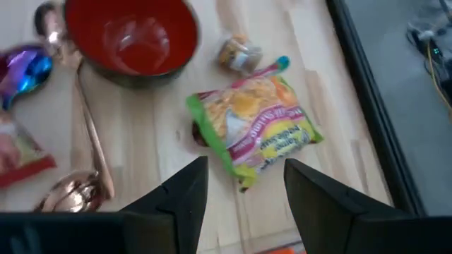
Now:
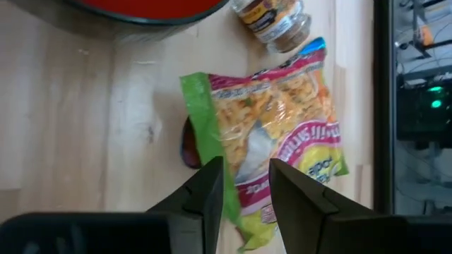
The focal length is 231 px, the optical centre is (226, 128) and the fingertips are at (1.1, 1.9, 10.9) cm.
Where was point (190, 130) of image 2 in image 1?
[195, 125]
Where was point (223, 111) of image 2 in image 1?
[208, 108]
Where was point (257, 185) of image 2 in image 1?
[238, 145]
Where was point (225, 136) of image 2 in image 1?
[213, 121]
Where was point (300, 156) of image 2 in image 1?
[268, 127]
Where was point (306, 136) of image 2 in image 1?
[270, 115]
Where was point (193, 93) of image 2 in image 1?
[192, 104]
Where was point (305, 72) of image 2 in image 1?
[261, 78]
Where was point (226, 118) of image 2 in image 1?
[211, 112]
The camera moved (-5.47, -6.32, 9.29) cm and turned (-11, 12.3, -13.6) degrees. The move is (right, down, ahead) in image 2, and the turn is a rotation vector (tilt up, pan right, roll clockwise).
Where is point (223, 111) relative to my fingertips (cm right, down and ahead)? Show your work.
Same point in image 1: (208, 108)
Lens distortion: small
Without the rotation = (208, 108) rotated by (11, -12.3, 13.6) degrees = (166, 50)
Parallax in y = 50 - 111 = -61 px
Pixels from centre = 50 - 128 = -78 px
Depth = (focal length × move down - pixels from centre × move ahead) / parallax = (231 × (-6.32) - (-78) × 9.29) / (-61) = (-1459.92 - (-724.62)) / (-61) = -735.3 / (-61) = 12.1 cm
Right of the camera = (x - centre x) × depth / focal length = (223 - 226) × 12.1 / 231 = -0.2 cm
Down from the camera = (y - centre y) × depth / focal length = (111 - 128) × 12.1 / 231 = -0.9 cm
Offset = (right, down, depth) - fingertips = (-0.2, -0.9, 12.1) - (1.1, 1.9, 10.9) = (-1.3, -2.8, 1.2) cm
Is that point where the fingertips would close? no
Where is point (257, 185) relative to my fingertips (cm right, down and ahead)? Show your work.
Same point in image 1: (238, 145)
Lens distortion: small
Without the rotation = (238, 145) rotated by (11, -12.3, 13.6) degrees = (189, 97)
Parallax in y = 97 - 185 = -88 px
Pixels from centre = 97 - 128 = -31 px
Depth = (focal length × move down - pixels from centre × move ahead) / parallax = (231 × (-6.32) - (-31) × 9.29) / (-88) = (-1459.92 - (-287.99)) / (-88) = -1171.93 / (-88) = 13.3 cm
Right of the camera = (x - centre x) × depth / focal length = (257 - 226) × 13.3 / 231 = 1.8 cm
Down from the camera = (y - centre y) × depth / focal length = (185 - 128) × 13.3 / 231 = 3.3 cm
Offset = (right, down, depth) - fingertips = (1.8, 3.3, 13.3) - (1.1, 1.9, 10.9) = (0.7, 1.4, 2.4) cm
Is that point where the fingertips would close? no
